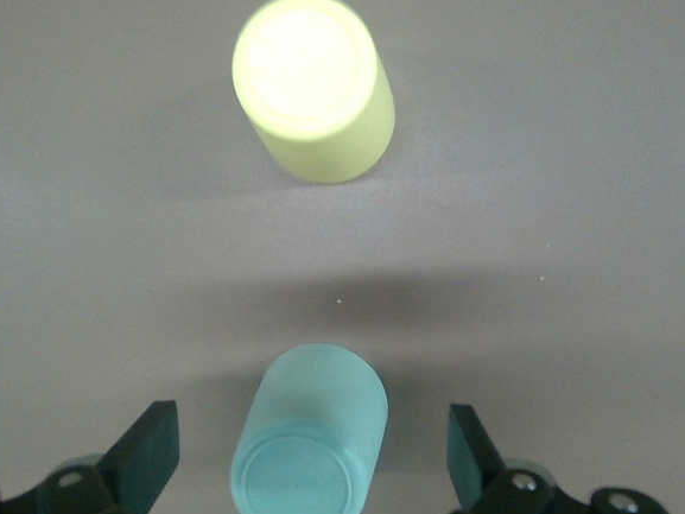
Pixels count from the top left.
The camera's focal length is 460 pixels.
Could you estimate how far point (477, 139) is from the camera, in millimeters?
250 millimeters from the camera.
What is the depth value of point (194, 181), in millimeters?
264 millimeters, roughly.
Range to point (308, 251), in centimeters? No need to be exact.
It's about 26 centimeters away.
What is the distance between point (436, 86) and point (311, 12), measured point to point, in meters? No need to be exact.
Around 0.10 meters.
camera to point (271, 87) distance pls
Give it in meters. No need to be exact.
The camera is 0.18 meters from point (271, 87).
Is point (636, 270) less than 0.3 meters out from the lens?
Yes
